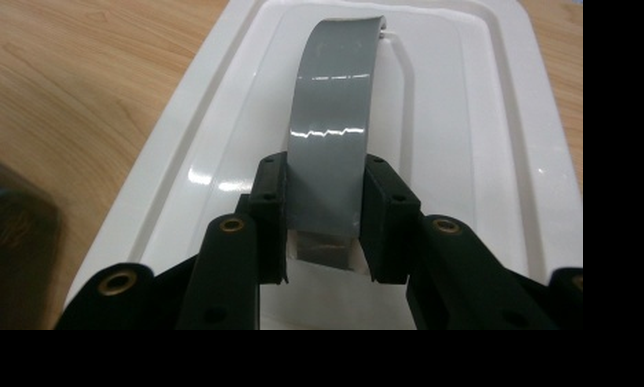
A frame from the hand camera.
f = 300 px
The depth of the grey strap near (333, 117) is 10.1 cm.
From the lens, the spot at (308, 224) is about 10.1 cm away.
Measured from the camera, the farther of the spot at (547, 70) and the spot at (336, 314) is the spot at (547, 70).
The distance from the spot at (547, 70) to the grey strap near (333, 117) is 19.9 cm.
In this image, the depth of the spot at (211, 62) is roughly 20.6 cm.
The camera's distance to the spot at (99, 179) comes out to 17.3 cm.
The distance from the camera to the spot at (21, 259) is 15.3 cm.
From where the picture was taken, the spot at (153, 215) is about 15.7 cm away.
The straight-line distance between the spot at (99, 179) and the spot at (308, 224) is 13.8 cm.
